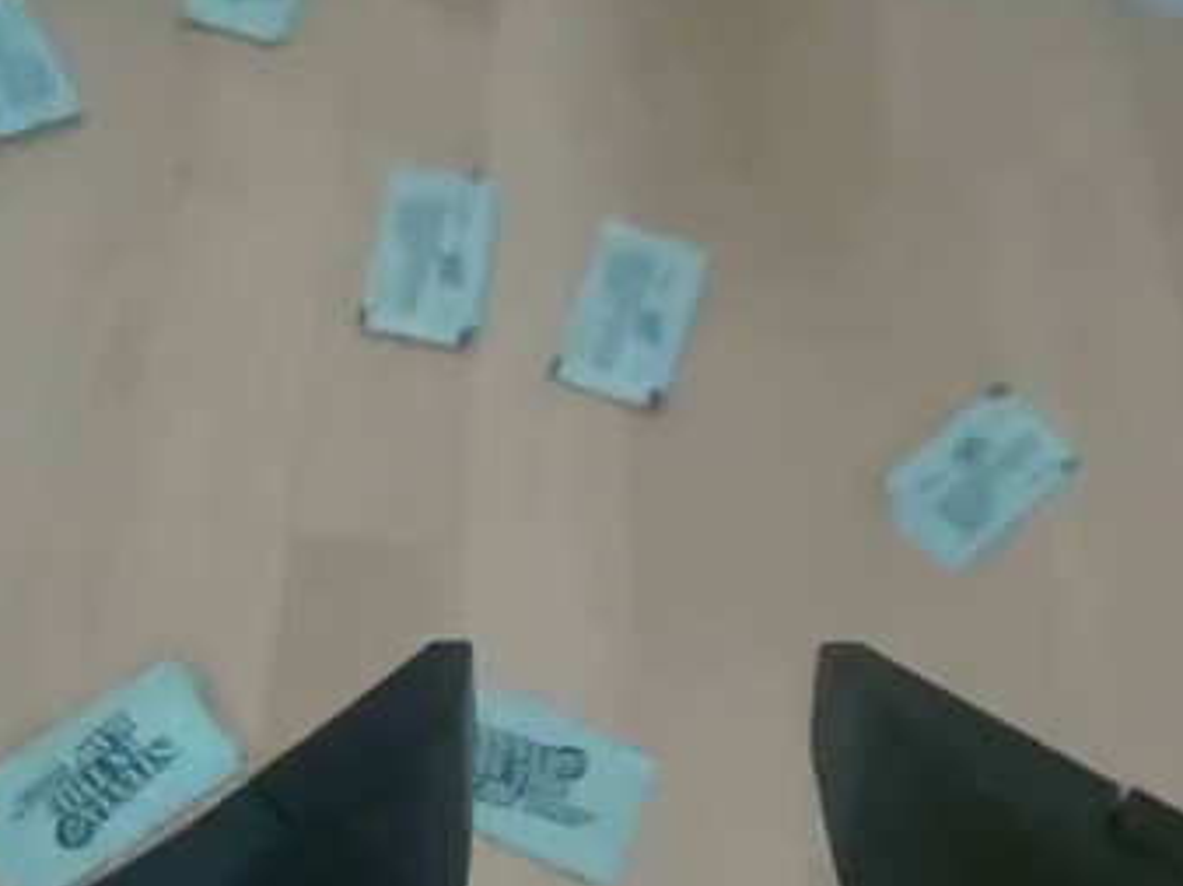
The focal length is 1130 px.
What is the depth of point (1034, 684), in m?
0.315
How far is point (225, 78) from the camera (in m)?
0.363
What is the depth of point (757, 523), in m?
0.324
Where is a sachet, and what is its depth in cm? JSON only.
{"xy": [554, 779], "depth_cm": 28.7}
